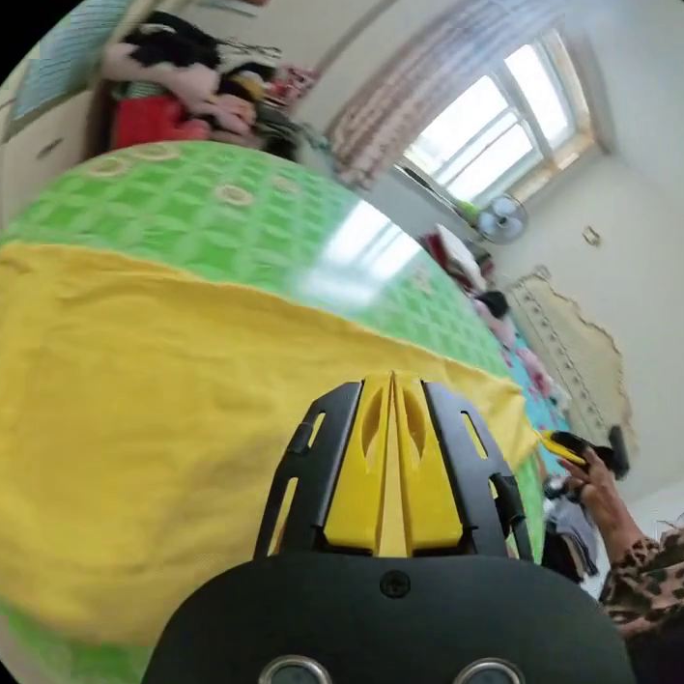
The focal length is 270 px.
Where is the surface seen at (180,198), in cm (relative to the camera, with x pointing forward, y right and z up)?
(39.9, -28.5, 25.2)

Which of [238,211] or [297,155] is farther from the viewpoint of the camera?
[297,155]

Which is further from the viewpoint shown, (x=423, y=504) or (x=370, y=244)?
(x=370, y=244)

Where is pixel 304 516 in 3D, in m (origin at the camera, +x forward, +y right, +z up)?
(0.063, -0.011, -0.046)

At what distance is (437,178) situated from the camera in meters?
2.590

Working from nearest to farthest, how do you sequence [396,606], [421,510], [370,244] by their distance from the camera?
[396,606] < [421,510] < [370,244]

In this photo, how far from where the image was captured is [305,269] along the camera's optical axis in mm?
474

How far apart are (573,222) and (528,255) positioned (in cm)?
73.6

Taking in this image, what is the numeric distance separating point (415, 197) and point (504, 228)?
0.949m

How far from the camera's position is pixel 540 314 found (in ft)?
8.654

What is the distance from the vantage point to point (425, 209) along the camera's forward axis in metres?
2.528

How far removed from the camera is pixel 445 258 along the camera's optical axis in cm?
148.0

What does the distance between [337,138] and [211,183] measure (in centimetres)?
162.5

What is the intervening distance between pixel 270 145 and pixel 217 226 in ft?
4.461

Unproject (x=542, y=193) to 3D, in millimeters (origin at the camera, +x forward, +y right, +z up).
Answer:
(2600, 2450, 2022)

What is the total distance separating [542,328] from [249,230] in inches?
128.90

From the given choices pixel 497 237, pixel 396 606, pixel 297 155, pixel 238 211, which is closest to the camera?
pixel 396 606

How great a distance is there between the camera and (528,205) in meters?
2.768

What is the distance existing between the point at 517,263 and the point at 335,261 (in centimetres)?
339.5

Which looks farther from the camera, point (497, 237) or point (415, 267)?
point (497, 237)

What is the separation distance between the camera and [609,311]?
206.1 cm

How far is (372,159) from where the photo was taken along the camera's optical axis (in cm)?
177.8

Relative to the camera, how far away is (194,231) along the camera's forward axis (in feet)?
1.230
